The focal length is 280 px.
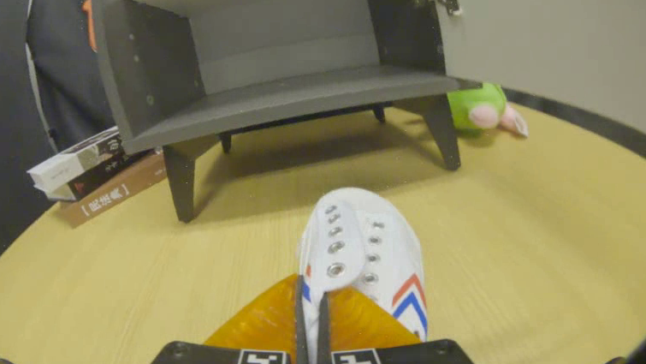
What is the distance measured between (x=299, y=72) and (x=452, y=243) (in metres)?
0.410

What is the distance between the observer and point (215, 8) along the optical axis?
0.360m

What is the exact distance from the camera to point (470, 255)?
0.222 metres

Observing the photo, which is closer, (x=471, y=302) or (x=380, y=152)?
(x=471, y=302)

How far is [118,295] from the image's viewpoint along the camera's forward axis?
0.225 m

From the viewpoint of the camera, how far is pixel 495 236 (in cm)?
23.3

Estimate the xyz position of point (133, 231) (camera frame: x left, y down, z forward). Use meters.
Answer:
(0.277, 0.087, 0.341)

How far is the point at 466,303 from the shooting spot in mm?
178

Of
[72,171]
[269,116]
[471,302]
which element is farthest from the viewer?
[72,171]

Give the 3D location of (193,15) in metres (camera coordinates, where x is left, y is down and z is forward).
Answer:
(0.222, -0.335, 0.371)

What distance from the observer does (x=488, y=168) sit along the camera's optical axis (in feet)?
1.137

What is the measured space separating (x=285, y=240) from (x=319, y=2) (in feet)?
1.472

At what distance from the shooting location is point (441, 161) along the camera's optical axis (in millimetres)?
388

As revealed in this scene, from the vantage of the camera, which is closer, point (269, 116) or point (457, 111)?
point (269, 116)

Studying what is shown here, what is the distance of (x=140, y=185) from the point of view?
466 mm

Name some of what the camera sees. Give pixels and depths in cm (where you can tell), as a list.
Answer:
- white shoe [362, 253]
- grey shoe cabinet [280, 26]: 41.9 cm
- wooden table [562, 265]

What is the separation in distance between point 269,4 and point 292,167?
334 millimetres

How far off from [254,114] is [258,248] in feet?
0.522
